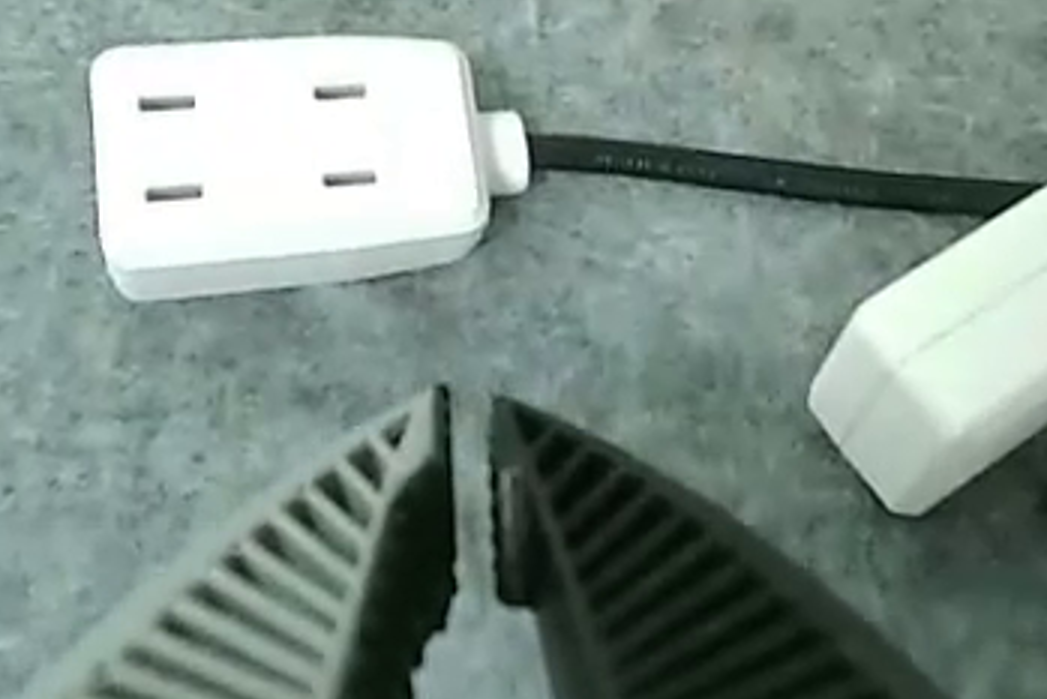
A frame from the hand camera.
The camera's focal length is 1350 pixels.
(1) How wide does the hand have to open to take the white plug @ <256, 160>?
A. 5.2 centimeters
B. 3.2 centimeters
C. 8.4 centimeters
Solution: B
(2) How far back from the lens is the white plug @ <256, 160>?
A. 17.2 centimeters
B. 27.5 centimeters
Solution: A
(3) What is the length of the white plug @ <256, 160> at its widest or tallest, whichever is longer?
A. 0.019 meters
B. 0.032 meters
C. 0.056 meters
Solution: C
